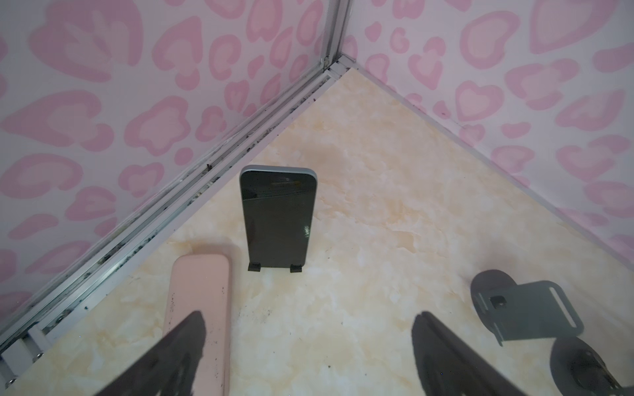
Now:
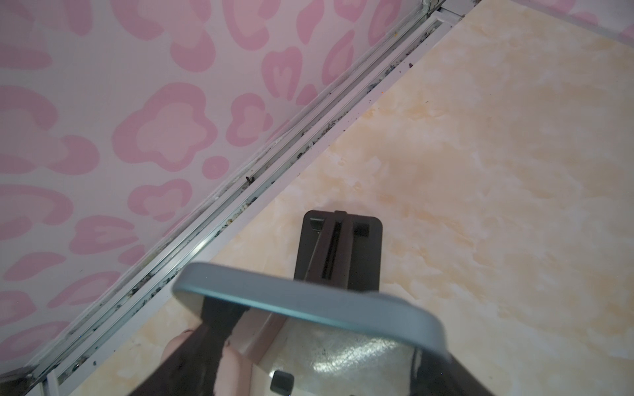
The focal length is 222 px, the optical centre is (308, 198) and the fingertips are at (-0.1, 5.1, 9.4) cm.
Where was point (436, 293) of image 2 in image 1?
[329, 216]
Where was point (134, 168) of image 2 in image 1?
[131, 151]
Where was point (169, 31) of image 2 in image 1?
[177, 66]
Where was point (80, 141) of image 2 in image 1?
[106, 127]
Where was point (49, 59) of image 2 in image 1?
[109, 77]
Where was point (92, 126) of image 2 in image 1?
[116, 119]
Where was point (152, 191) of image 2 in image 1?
[137, 170]
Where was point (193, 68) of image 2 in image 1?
[185, 88]
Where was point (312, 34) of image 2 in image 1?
[256, 73]
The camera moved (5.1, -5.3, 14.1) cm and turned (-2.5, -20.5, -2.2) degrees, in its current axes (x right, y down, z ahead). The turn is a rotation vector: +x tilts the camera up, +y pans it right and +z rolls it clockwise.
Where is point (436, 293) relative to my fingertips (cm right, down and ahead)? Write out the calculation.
Same point in image 1: (329, 216)
Lens distortion: small
Without the rotation = (329, 216) rotated by (2.5, 20.5, 2.2) degrees = (415, 210)
Shift in y = 210 - 293 = -83 px
Pixels from centre = 210 - 198 = 12 px
Depth = (focal length · move down - pixels from centre · move ahead) / shift = (222 · (-5.3) - 12 · 14.1) / (-83) = (-1176.6 - 169.2) / (-83) = -1345.8 / (-83) = 16.2 cm
Right of the camera ≈ 9.3 cm
Down from the camera ≈ 6.6 cm
Offset = (right, down, depth) - fingertips = (9.3, 6.6, 16.2) - (-0.1, 5.1, 9.4) = (9.4, 1.5, 6.8) cm
Would the fingertips close on that exact spot? no
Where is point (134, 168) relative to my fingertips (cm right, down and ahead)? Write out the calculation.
Same point in image 1: (131, 151)
Lens distortion: small
Without the rotation = (131, 151) rotated by (2.5, 20.5, 2.2) degrees = (236, 146)
Shift in x = 236 - 134 = 102 px
Pixels from centre = 236 - 308 = -72 px
Depth = (focal length · move right - pixels from centre · move ahead) / shift = (222 · 5.1 - (-72) · 14.1) / 102 = (1132.2 - (-1015.2)) / 102 = 2147.4 / 102 = 21.1 cm
Right of the camera ≈ -16.6 cm
Down from the camera ≈ -2.6 cm
Offset = (right, down, depth) - fingertips = (-16.6, -2.6, 21.1) - (-0.1, 5.1, 9.4) = (-16.5, -7.7, 11.7) cm
Would the fingertips close on that exact spot? no
